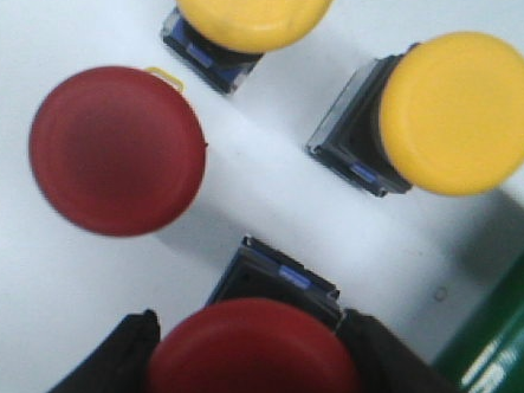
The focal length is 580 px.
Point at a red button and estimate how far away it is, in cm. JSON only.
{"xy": [117, 141], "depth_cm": 12.7}
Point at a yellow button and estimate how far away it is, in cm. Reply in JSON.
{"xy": [458, 120], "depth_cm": 13.6}
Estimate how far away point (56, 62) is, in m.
0.196
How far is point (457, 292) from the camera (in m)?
0.222
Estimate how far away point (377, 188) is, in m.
0.193
